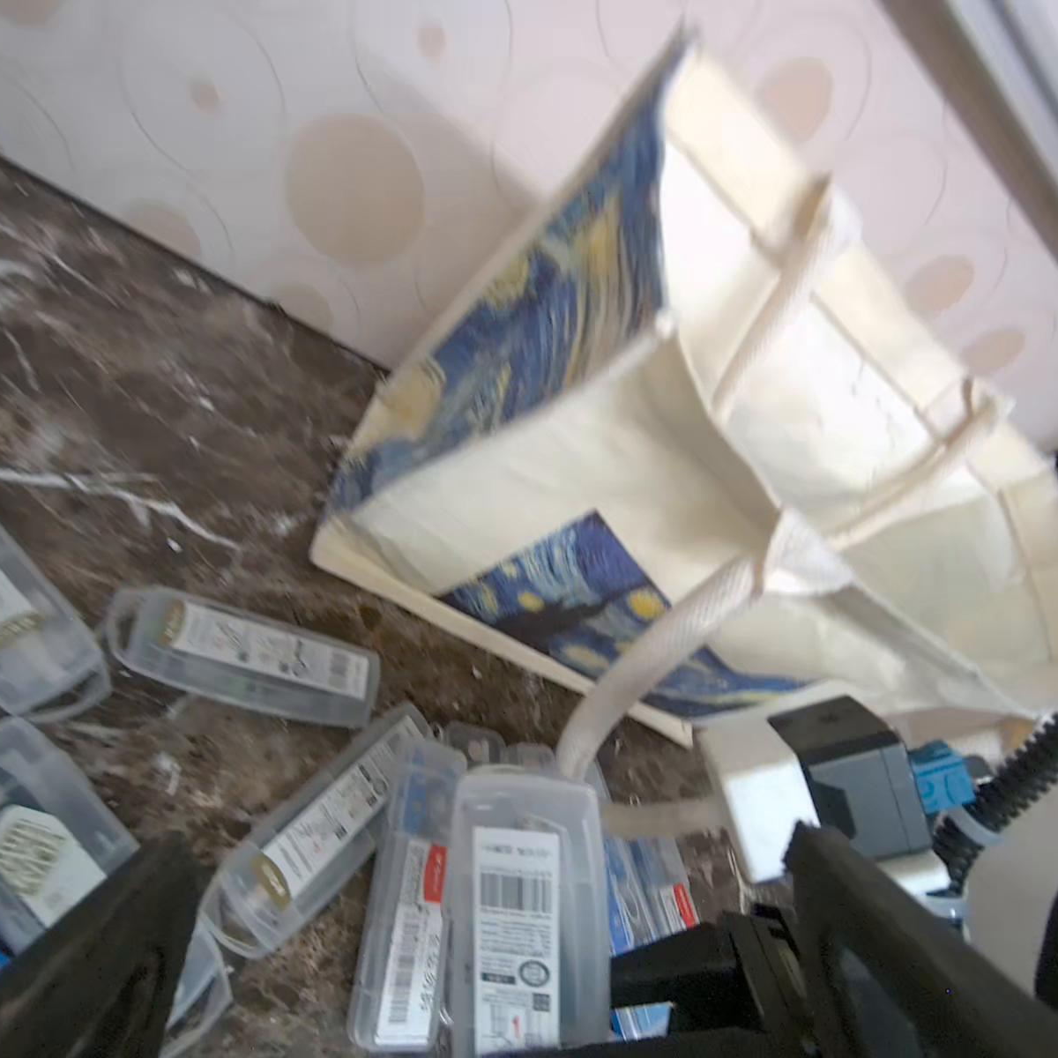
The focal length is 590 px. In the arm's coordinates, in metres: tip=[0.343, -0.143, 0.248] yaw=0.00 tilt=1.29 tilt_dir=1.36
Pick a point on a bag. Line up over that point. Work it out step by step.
Bag: pixel (681, 402)
Where the gripper would land: (140, 1008)
Error right in the image ~ 0.061 m
Error up in the image ~ 0.137 m
Image right, in the arm's axes = (cos(yaw), sin(yaw)) = (cos(0.00), sin(0.00)) = (1.000, 0.000)
Image up, in the arm's axes = (-sin(yaw), cos(yaw)) = (0.000, 1.000)
Move = error right * image right + error up * image up = 0.061 * (1.000, 0.000) + 0.137 * (0.000, 1.000) = (0.061, 0.137) m
Goal = tip + move = (0.343, -0.143) + (0.061, 0.137) = (0.404, -0.006) m
Length of the move = sqrt(0.061**2 + 0.137**2) = 0.150 m
Lined up before moving (within 0.02 m)? 0.150 >= 0.02, so no
